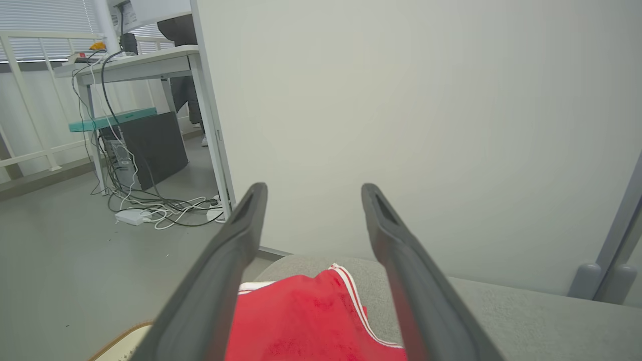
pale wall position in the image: 451,126
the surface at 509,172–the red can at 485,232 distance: not found
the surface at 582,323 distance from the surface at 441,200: 13 inches
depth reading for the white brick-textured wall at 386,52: white brick-textured wall not visible
